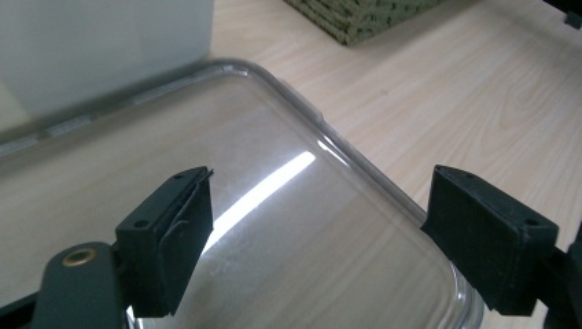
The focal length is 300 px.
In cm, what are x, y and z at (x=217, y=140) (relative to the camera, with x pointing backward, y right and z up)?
(-16.4, -4.1, 1.3)

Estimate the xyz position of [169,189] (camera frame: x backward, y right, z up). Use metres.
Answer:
(-0.081, -0.033, -0.007)

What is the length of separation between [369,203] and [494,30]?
296 millimetres

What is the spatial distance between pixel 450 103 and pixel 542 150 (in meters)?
0.078

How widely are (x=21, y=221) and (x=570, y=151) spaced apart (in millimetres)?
350

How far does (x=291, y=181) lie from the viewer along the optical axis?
0.160 meters

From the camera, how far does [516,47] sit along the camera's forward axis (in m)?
0.314

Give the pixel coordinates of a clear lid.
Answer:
(288, 261)

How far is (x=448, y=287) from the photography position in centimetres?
14.5

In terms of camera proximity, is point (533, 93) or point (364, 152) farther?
point (533, 93)

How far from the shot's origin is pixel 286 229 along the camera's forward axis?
144 mm

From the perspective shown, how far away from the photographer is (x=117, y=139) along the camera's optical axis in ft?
0.495

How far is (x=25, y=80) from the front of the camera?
126 millimetres

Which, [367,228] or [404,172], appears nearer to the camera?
[367,228]

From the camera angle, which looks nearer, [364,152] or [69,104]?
[69,104]

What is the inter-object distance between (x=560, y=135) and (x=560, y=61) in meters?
0.136

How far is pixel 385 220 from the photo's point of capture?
160 millimetres

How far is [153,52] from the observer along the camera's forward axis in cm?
16.1
